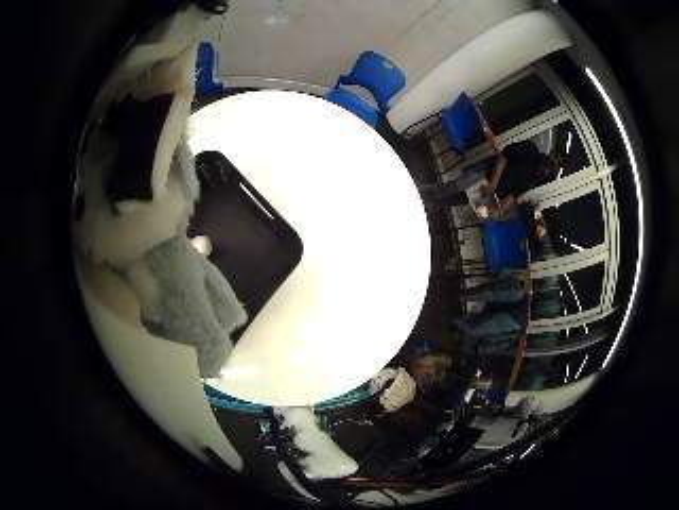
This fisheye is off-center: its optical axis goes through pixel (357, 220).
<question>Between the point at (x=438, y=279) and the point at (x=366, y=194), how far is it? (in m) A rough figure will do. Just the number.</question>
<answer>1.77</answer>
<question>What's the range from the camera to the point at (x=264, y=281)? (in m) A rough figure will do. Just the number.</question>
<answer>0.32</answer>
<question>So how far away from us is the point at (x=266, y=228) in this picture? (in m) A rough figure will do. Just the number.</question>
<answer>0.36</answer>
